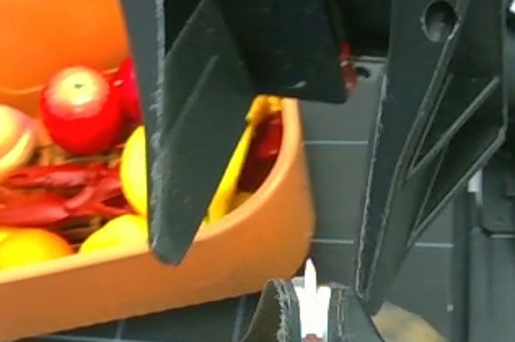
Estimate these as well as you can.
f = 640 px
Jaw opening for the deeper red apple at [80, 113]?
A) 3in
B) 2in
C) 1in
A
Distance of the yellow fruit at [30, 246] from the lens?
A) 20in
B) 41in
A
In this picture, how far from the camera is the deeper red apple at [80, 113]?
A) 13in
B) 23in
B
